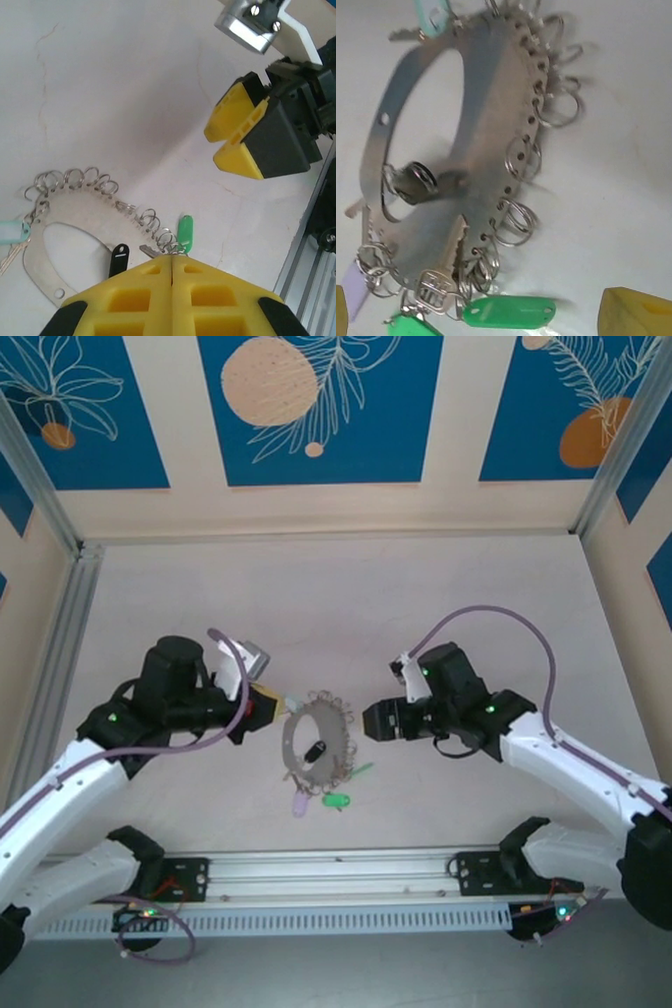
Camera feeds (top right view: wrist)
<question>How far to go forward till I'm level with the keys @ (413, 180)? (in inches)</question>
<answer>5.2 in</answer>
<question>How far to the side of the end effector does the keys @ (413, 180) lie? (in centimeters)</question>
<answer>Left by 3.3 cm</answer>
